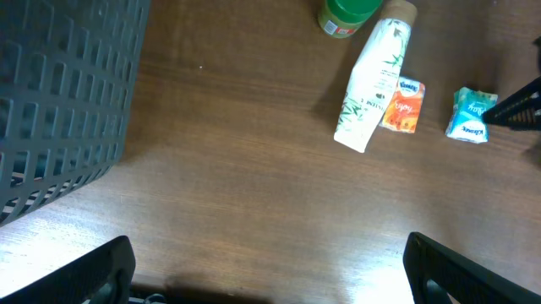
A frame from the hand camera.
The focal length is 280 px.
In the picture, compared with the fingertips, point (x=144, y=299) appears lower.
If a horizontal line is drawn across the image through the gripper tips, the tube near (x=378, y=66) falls above it.
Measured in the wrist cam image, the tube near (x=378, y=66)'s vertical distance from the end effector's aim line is 0.012 m up.
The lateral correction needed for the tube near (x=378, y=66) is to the right.
